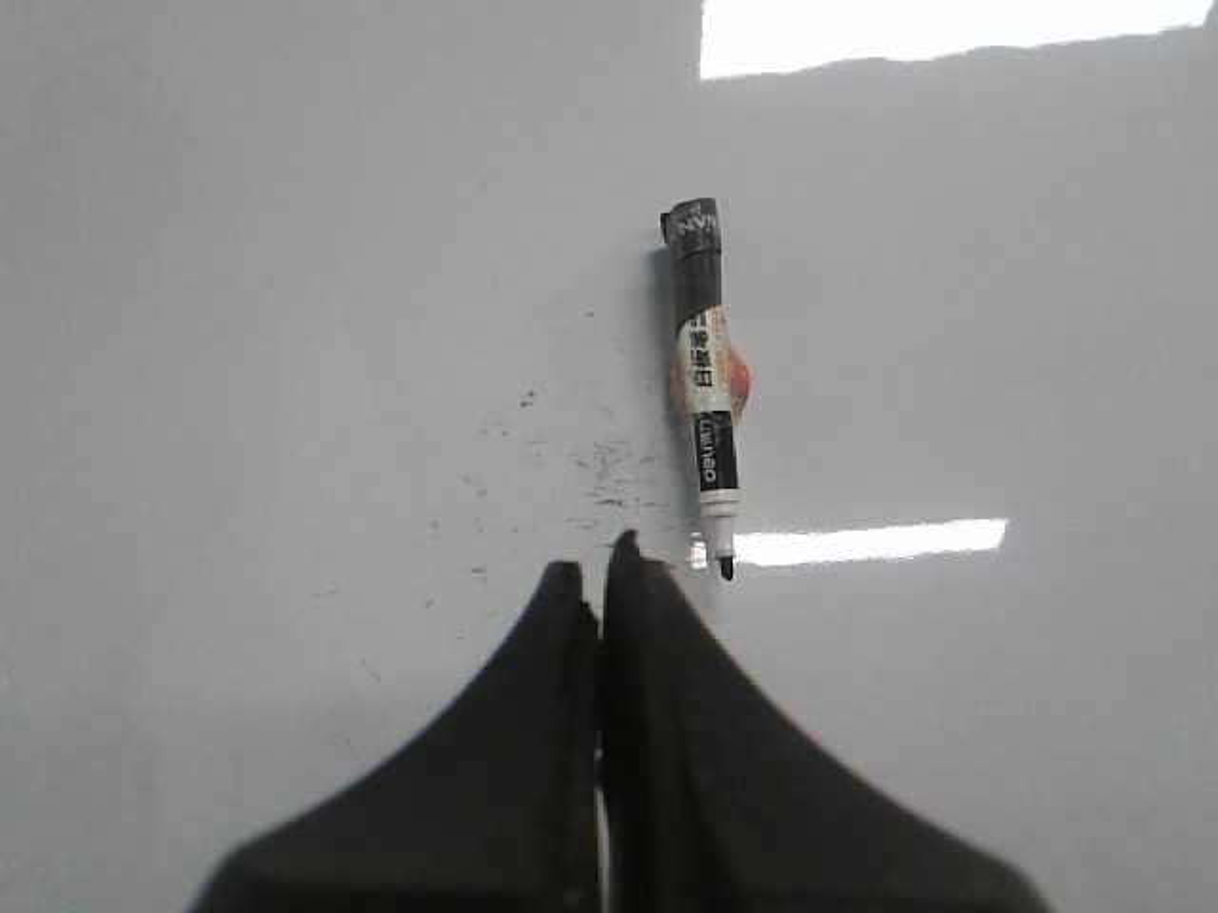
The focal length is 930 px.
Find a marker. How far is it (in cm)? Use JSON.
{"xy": [708, 369], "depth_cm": 32.9}
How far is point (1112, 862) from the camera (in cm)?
31.7
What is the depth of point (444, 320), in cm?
36.1
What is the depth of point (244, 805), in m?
0.326
